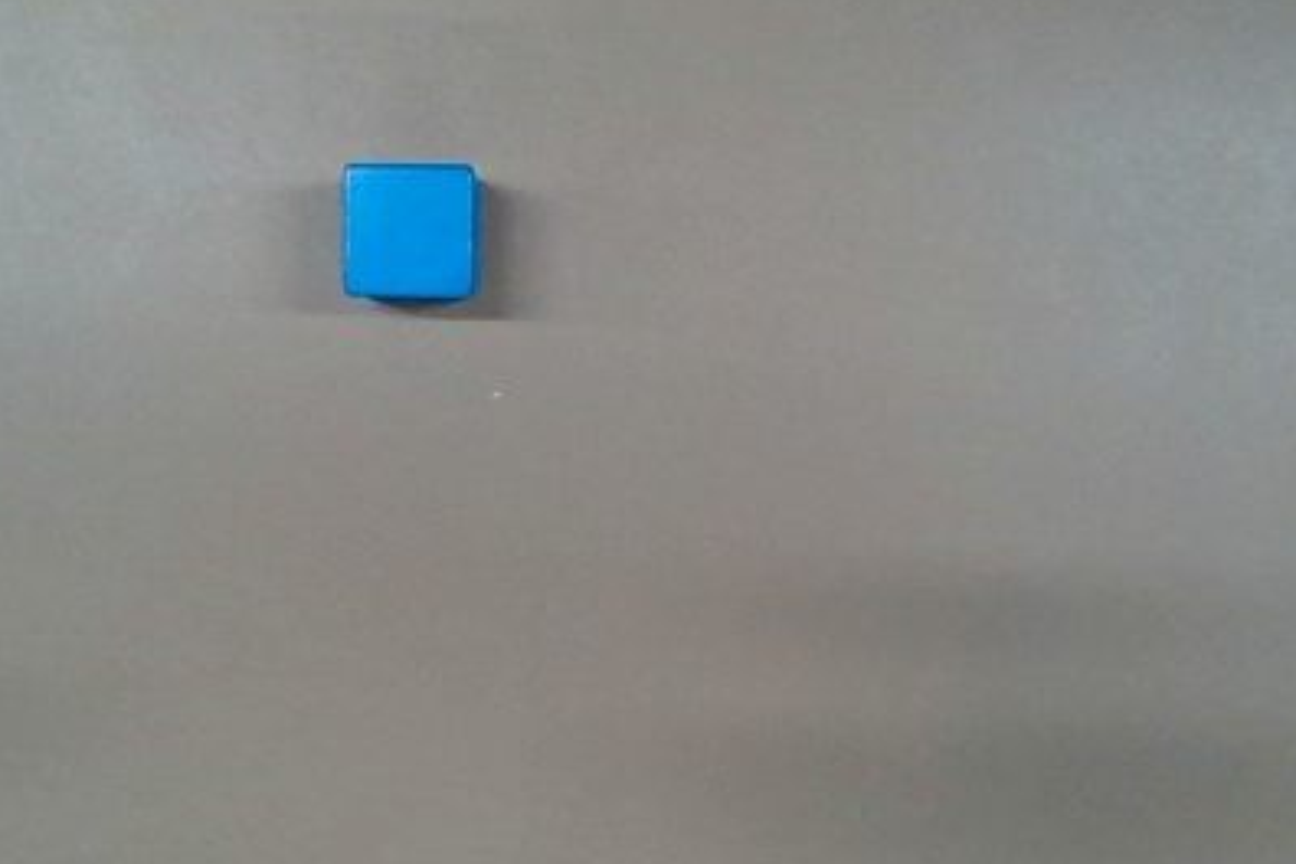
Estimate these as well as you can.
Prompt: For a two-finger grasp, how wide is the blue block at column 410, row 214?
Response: I'd estimate 1.9in.

